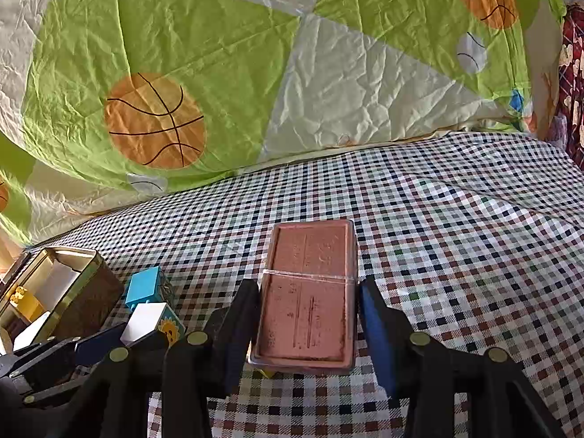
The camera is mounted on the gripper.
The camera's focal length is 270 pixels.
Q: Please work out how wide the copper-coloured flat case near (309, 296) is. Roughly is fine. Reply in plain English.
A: My estimate is 0.04 meters.
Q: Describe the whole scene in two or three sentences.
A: Black gripper fingers are on either side of a flat reddish-brown rectangular object, above a surface covered in checked fabric. To the left are a teal cube, a white-topped cube and an open box with some small items inside. Behind them is a green and cream fabric printed with orange basketballs.
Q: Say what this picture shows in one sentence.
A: A black gripper is around a reddish-brown rectangular object above a checked cloth, with small cubes and an open box to the left.
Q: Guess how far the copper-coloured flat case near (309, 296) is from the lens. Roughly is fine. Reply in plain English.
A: The depth is 0.11 meters.
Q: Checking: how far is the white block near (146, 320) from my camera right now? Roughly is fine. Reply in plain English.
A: It's roughly 0.16 meters from the lens.
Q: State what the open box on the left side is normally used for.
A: An open box is normally used for holding and storing small items.
